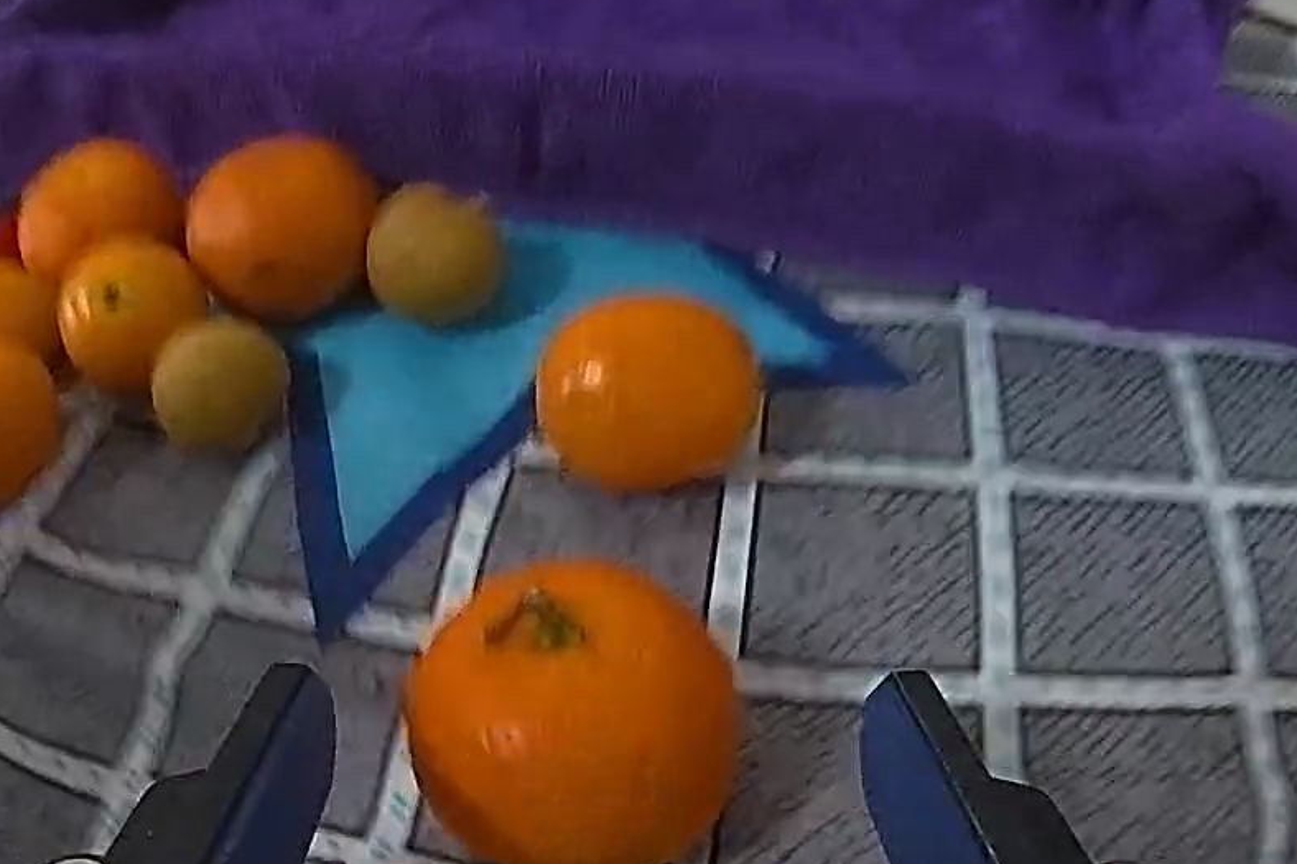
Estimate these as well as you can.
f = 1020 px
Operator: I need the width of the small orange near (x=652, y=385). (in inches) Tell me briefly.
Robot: roughly 1.4 inches
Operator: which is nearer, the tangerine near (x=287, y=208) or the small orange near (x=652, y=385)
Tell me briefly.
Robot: Going with the small orange.
